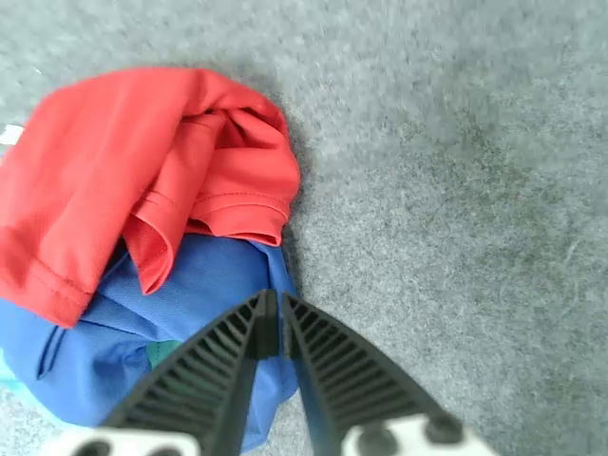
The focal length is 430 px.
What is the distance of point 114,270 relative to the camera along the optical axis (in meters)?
0.230

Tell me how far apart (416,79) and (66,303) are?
24.9 centimetres

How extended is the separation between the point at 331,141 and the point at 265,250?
0.094 m

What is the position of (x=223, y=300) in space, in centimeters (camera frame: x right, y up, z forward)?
(-4.3, -3.9, 23.3)

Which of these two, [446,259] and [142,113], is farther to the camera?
[446,259]

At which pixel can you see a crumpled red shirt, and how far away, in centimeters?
[143,180], 22.3 centimeters

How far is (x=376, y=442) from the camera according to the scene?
7.3 cm

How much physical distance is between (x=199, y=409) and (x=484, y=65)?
0.282 meters

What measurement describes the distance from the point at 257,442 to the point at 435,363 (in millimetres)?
122

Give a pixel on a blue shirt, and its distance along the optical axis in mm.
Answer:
[143, 352], 236 mm

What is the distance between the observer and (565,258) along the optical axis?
0.265 m

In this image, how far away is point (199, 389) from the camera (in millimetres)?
89

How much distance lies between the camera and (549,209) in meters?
0.269

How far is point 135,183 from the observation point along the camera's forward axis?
220 mm

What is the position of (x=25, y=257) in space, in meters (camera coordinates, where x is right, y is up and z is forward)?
(-0.139, -0.015, 0.217)

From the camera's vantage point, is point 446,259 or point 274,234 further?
point 446,259

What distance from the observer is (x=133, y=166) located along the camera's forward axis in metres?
0.221

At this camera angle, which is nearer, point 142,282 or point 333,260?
point 142,282

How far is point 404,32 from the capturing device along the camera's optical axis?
0.295m
